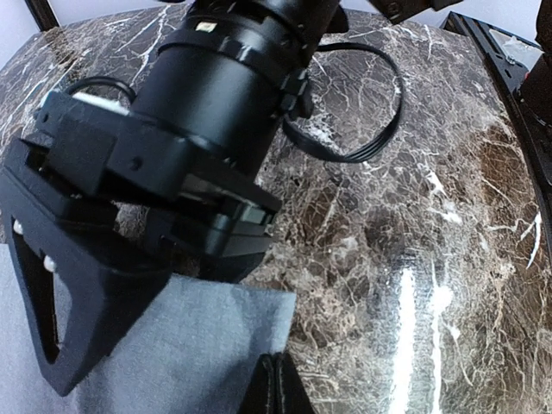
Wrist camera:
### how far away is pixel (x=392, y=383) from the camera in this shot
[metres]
It's about 0.13 metres away.

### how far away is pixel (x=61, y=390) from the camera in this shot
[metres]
It's about 0.07 metres away.

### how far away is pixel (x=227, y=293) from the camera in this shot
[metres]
It's about 0.10 metres away.

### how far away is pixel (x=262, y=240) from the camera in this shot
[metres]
It's about 0.13 metres away.

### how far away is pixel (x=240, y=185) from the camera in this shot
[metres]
It's about 0.09 metres away.

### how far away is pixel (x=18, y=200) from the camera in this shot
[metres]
It's about 0.06 metres away.

